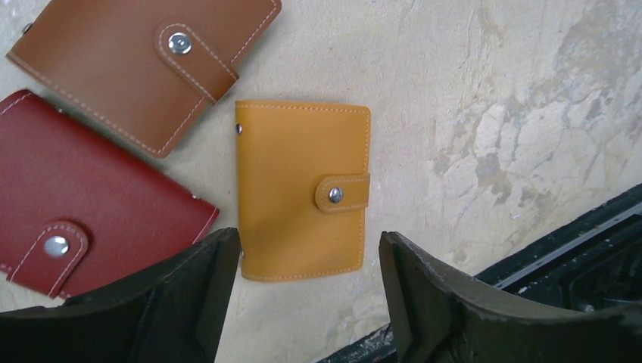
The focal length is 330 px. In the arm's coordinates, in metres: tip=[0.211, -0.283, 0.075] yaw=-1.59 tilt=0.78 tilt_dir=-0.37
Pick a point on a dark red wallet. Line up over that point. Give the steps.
Dark red wallet: at (82, 189)
Going straight down, the gripper lands at: (288, 217)
Offset right in the picture ≈ -0.099 m
Offset up in the picture ≈ 0.020 m
Picture right, in the arm's axes = (cos(yaw), sin(yaw)) = (cos(-1.59), sin(-1.59)) = (-0.019, -1.000)
Picture up, in the arm's axes = (-sin(yaw), cos(yaw)) = (1.000, -0.019)
Move = offset right * picture right + offset up * picture up = -0.099 * (-0.019, -1.000) + 0.020 * (1.000, -0.019) = (0.022, 0.099) m
New position = tip + move = (0.211, -0.283) + (0.022, 0.099) = (0.233, -0.184) m
Length of the move = sqrt(0.022^2 + 0.099^2) = 0.101 m
Lined up before moving (within 0.02 m)? 0.101 >= 0.02, so no
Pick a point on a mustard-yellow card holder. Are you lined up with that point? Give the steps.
Mustard-yellow card holder: at (299, 189)
Going straight down, the gripper lands at: (288, 217)
Offset right in the picture ≈ 0.006 m
Offset up in the picture ≈ 0.016 m
Picture right, in the arm's axes = (cos(yaw), sin(yaw)) = (cos(-1.59), sin(-1.59)) = (-0.019, -1.000)
Picture up, in the arm's axes = (-sin(yaw), cos(yaw)) = (1.000, -0.019)
Move = offset right * picture right + offset up * picture up = 0.006 * (-0.019, -1.000) + 0.016 * (1.000, -0.019) = (0.016, -0.006) m
New position = tip + move = (0.211, -0.283) + (0.016, -0.006) = (0.227, -0.289) m
Length of the move = sqrt(0.016^2 + (-0.006)^2) = 0.017 m
Lined up (within 0.02 m)? 0.017 < 0.02, so yes
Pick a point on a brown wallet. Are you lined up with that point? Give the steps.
Brown wallet: at (144, 60)
Going straight down, the gripper lands at: (288, 217)
Offset right in the picture ≈ -0.071 m
Offset up in the picture ≈ 0.081 m
Picture right, in the arm's axes = (cos(yaw), sin(yaw)) = (cos(-1.59), sin(-1.59)) = (-0.019, -1.000)
Picture up, in the arm's axes = (-sin(yaw), cos(yaw)) = (1.000, -0.019)
Move = offset right * picture right + offset up * picture up = -0.071 * (-0.019, -1.000) + 0.081 * (1.000, -0.019) = (0.082, 0.069) m
New position = tip + move = (0.211, -0.283) + (0.082, 0.069) = (0.293, -0.214) m
Length of the move = sqrt(0.082^2 + 0.069^2) = 0.107 m
Lined up (within 0.02 m)? 0.107 >= 0.02, so no
